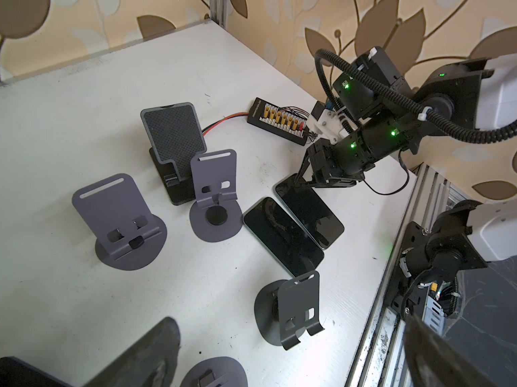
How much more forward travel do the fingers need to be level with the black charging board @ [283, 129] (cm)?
Around 45 cm forward.

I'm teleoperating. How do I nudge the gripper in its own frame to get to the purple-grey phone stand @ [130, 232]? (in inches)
Measured from the fingertips in the gripper's frame, the purple-grey phone stand @ [130, 232] lies 8 in to the left, 3 in down and 7 in forward.

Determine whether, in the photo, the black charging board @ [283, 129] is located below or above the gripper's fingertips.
In the photo, the black charging board @ [283, 129] is above the gripper's fingertips.

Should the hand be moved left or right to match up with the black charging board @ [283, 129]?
I'm going with left.

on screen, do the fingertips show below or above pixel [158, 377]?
The fingertips appear above pixel [158, 377] in the image.

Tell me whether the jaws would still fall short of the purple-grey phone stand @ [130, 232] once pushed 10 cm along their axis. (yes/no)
yes

